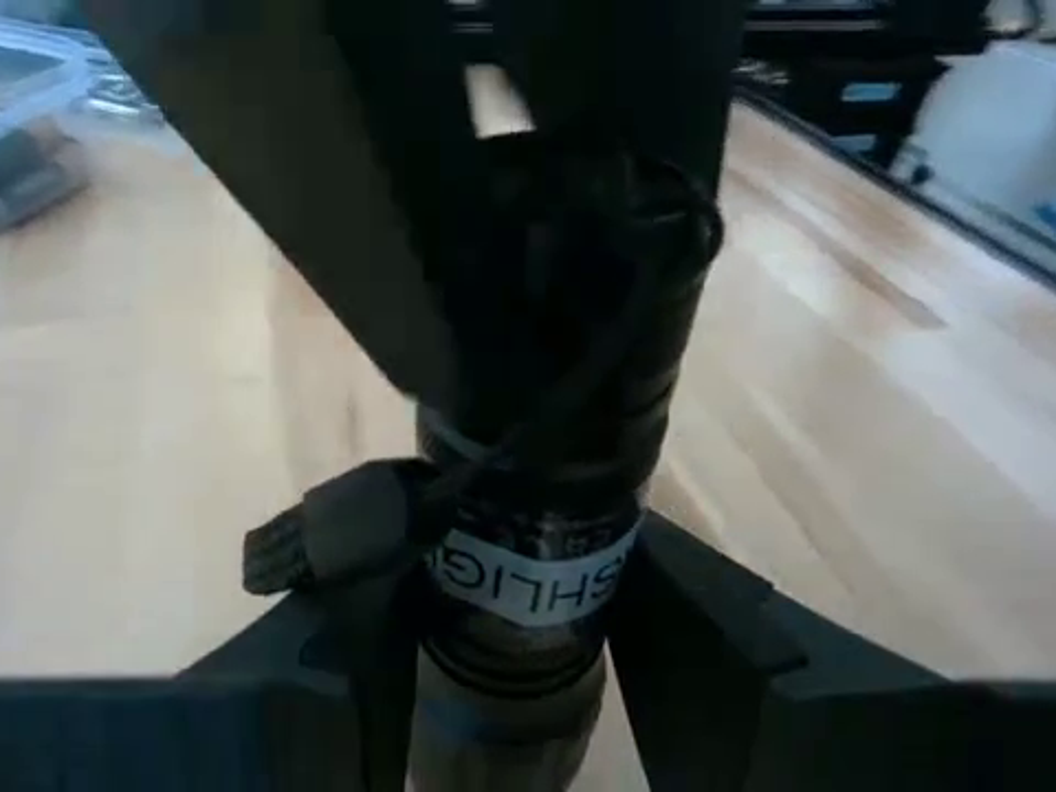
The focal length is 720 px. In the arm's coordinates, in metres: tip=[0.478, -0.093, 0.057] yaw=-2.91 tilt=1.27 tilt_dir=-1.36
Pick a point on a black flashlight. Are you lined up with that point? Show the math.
Black flashlight: pixel (540, 529)
Going straight down, the gripper lands at: (484, 702)
Error right in the picture ≈ -0.002 m
Error up in the picture ≈ -0.025 m (measured parallel to the ground, though from here the point appears above the landing spot)
Picture right, in the arm's axes = (cos(yaw), sin(yaw)) = (cos(-2.91), sin(-2.91)) = (-0.973, -0.230)
Picture up, in the arm's axes = (-sin(yaw), cos(yaw)) = (0.230, -0.973)
Move = error right × picture right + error up × picture up = -0.002 × (-0.973, -0.230) + (-0.025) × (0.230, -0.973) = (-0.004, 0.025) m
New position = tip + move = (0.478, -0.093) + (-0.004, 0.025) = (0.474, -0.068) m
Length of the move = √((-0.004)² + 0.025²) = 0.025 m
Lined up (within 0.02 m)? 0.025 ≥ 0.02, so no
